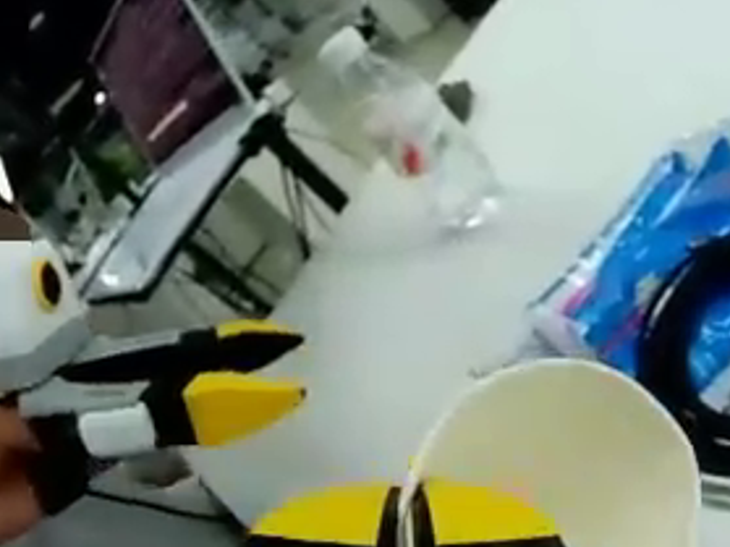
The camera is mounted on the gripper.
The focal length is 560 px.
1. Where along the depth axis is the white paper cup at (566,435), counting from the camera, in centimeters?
~11.2 centimeters.
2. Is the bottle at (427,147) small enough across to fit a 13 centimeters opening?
Yes.
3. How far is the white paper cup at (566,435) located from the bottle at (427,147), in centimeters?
~29.8 centimeters.
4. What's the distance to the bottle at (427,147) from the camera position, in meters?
~0.393 meters.
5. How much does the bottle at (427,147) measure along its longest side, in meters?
~0.183 meters.
